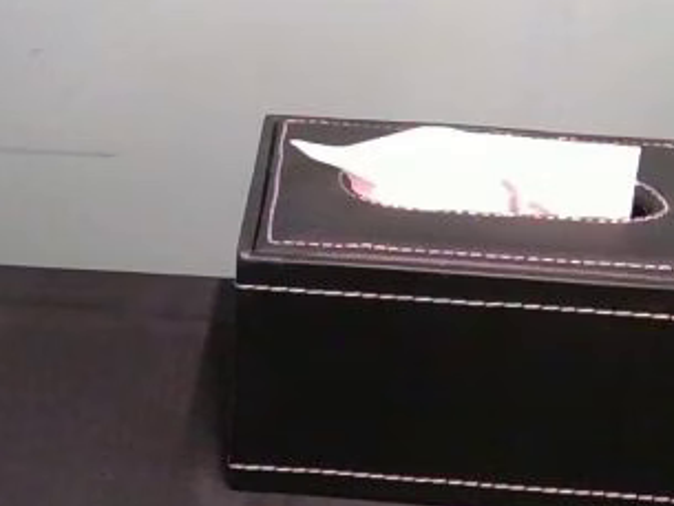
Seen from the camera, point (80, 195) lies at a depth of 0.693 m.
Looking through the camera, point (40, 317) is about 0.391 m away.
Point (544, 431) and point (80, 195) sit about 0.498 m from each other.
